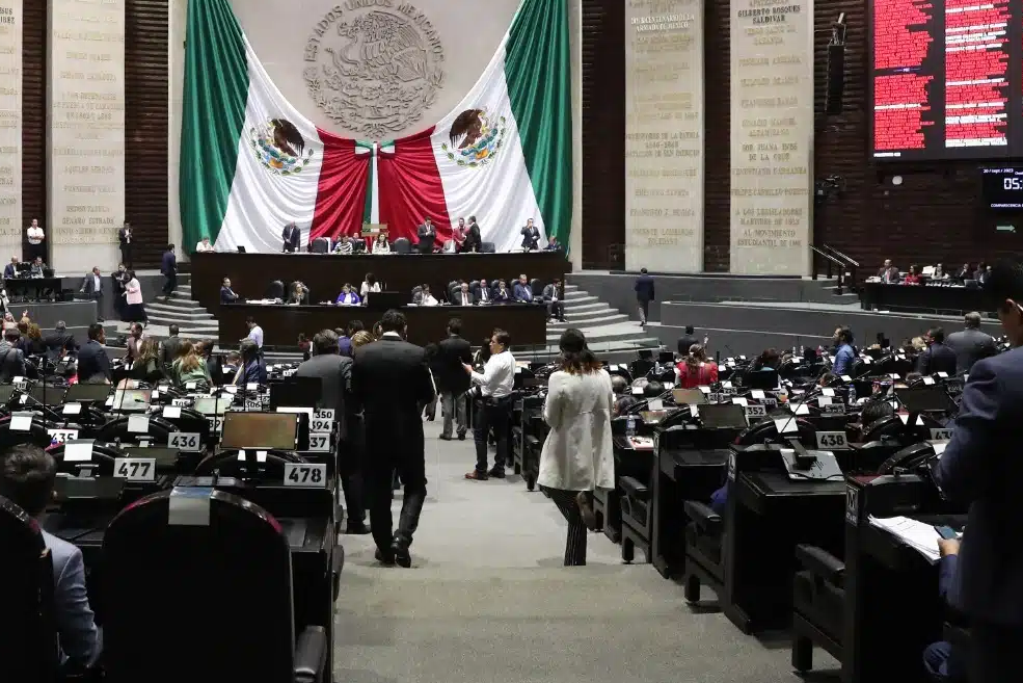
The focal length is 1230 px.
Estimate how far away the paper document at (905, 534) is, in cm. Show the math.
Edges: (870, 516), (939, 559)
Actual span ≈ 22.3 cm
Span in the image = √((939 − 870)² + (559 − 516)²) = 81 px
Distance = focal length × actual span ÷ span in the image = 1230 × 22.3 ÷ 81 = 338.6 cm
